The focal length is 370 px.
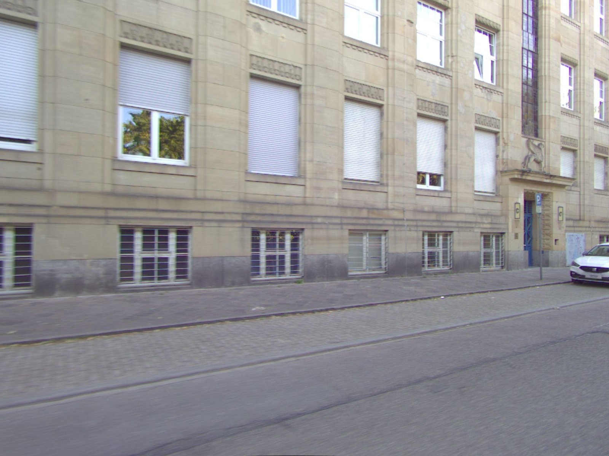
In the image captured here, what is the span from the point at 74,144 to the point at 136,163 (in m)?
1.31

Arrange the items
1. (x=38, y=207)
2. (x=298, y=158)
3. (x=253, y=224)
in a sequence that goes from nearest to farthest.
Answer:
(x=38, y=207)
(x=253, y=224)
(x=298, y=158)

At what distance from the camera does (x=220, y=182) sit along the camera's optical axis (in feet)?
32.2

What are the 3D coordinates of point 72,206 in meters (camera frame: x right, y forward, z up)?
(-5.05, 8.01, 0.45)

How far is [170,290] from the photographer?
8.96 meters

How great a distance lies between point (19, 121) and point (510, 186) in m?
17.2

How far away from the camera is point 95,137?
8.32m

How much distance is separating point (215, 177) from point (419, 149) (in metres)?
8.12

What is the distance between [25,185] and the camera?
776 cm

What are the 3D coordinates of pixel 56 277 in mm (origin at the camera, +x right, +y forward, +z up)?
(-5259, 7802, -1004)

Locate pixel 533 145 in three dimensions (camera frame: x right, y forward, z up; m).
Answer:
(10.48, 17.46, 3.63)

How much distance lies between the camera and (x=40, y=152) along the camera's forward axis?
7.83 metres

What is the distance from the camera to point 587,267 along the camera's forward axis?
12560 millimetres

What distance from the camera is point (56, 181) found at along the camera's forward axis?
7.92 metres

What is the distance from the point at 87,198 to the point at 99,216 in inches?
17.1

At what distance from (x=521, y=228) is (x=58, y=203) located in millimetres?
18622

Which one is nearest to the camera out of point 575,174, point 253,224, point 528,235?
point 253,224

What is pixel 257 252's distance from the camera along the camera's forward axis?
34.8ft

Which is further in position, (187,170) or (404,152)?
(404,152)

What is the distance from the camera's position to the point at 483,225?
15.4 m

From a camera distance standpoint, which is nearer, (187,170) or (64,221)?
(64,221)

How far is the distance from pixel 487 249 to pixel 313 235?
8686 mm

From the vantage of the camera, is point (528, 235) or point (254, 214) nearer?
point (254, 214)
